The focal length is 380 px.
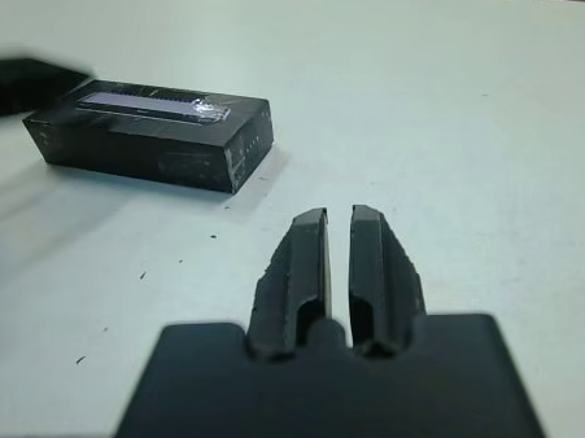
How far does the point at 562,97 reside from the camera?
0.274 metres

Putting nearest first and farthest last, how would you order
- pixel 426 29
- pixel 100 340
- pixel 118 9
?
pixel 100 340
pixel 426 29
pixel 118 9

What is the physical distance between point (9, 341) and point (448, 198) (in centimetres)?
18.6

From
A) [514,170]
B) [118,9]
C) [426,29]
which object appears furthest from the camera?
[118,9]

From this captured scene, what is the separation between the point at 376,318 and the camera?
2.79 inches

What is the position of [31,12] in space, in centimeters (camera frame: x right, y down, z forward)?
(-32.3, -25.8, 52.2)

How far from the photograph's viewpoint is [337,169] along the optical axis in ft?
0.697

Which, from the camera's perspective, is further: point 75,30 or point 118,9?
point 118,9

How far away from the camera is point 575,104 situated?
0.265 metres

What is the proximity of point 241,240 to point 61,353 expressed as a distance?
7.4cm

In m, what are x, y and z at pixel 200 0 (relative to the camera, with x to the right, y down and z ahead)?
(-0.123, -0.296, 0.549)

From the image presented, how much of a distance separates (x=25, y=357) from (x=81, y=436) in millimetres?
41

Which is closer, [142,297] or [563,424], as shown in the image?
[563,424]

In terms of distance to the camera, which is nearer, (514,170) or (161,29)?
(514,170)

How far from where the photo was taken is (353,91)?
296 millimetres

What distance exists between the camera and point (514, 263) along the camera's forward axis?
15.0 centimetres

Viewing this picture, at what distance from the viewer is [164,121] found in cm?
20.6

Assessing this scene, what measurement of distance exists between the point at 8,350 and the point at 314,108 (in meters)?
0.214

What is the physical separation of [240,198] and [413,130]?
0.123m

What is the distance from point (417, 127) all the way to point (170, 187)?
0.508ft

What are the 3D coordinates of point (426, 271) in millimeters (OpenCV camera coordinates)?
(54, 21, 150)

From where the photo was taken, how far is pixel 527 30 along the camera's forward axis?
1.345 ft

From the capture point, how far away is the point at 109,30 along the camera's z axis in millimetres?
446
